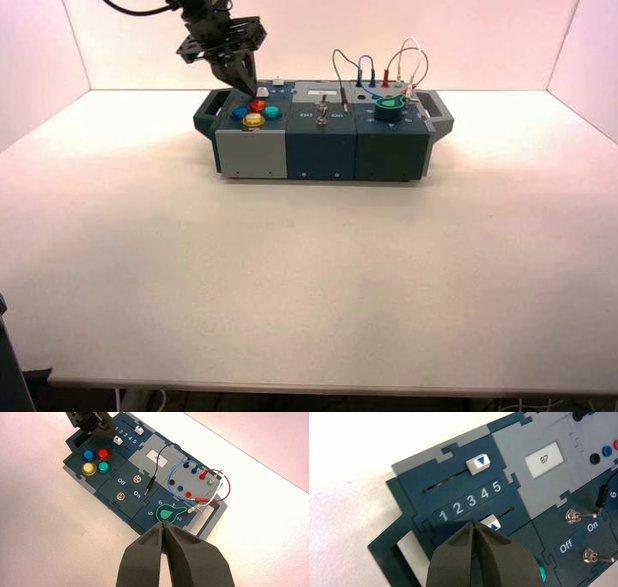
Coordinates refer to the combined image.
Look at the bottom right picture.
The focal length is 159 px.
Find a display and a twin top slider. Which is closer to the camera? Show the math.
Display: at (544, 459), depth ~ 17.5 cm
Twin top slider: at (478, 464), depth ~ 13.8 cm
Compare the depths: 13.8 < 17.5
Answer: twin top slider
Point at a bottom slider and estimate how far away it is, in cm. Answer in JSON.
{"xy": [492, 521], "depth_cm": 14.9}
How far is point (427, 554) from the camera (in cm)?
14.0
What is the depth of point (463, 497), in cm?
14.9
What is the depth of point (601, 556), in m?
0.176
